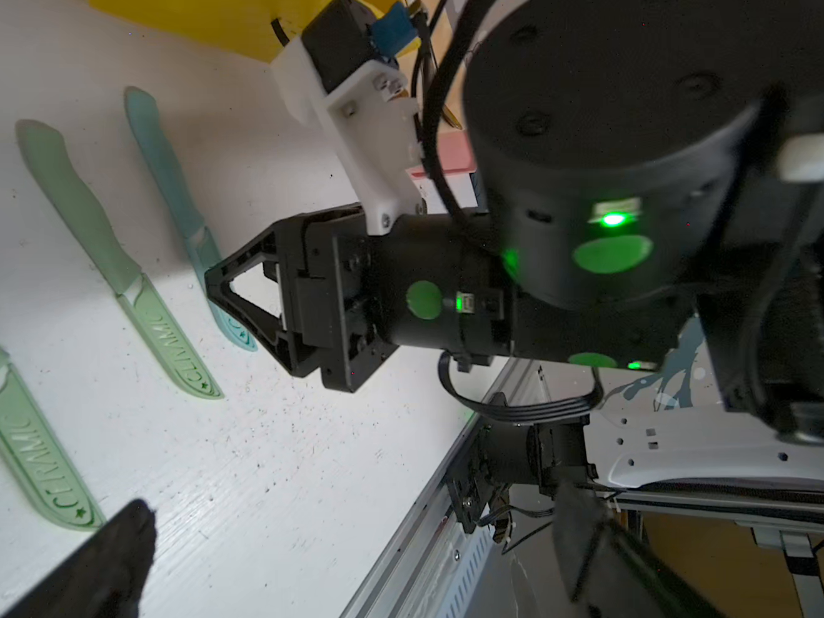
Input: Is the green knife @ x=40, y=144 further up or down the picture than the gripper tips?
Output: Up
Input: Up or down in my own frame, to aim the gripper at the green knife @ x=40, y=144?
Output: Up
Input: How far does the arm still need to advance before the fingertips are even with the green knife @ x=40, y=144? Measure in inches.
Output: 6.3 in
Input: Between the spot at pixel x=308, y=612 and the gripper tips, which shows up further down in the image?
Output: The spot at pixel x=308, y=612
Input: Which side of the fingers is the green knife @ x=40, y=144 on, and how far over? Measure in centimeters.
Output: Left 16.4 cm
